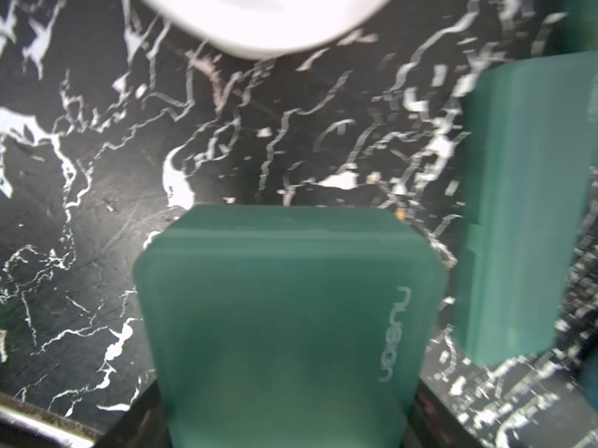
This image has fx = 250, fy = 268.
How much distance separates the camera from the point at (x=472, y=373)? Use cm.
23.9
For this image, determine the depth of the point at (x=82, y=313). Use cm.
15.2
How far off is the point at (x=249, y=31) from whoever took this picture? Use cm.
12.8
